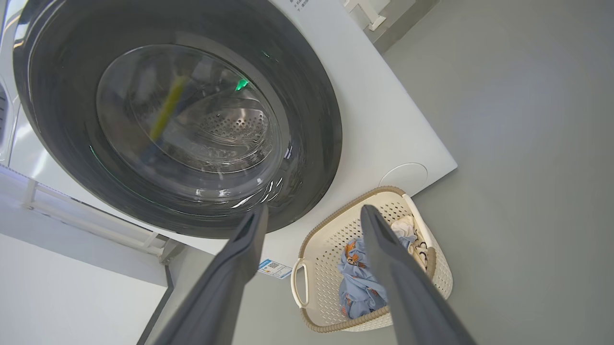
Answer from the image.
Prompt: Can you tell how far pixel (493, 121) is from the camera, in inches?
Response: That's 20.3 in.

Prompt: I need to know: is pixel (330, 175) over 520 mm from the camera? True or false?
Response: false

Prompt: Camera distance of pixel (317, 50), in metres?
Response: Maybe 0.332 m.

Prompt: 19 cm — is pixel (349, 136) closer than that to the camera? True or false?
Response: false

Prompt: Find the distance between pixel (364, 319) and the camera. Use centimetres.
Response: It's about 36.2 cm away.

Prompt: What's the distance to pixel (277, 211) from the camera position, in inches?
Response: I'd estimate 18.5 in.

